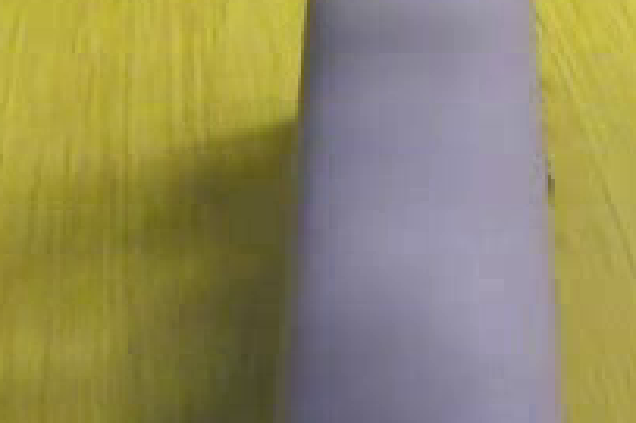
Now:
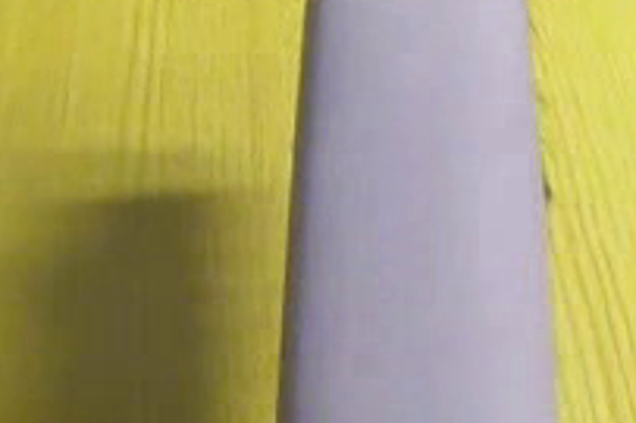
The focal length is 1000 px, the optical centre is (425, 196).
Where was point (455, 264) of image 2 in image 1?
moved
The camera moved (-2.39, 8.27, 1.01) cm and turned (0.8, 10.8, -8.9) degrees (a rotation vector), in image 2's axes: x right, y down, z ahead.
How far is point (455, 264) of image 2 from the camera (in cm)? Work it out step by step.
Same point in image 1: it moved, so can't triangulate
Estimated depth ~ 11.8 cm
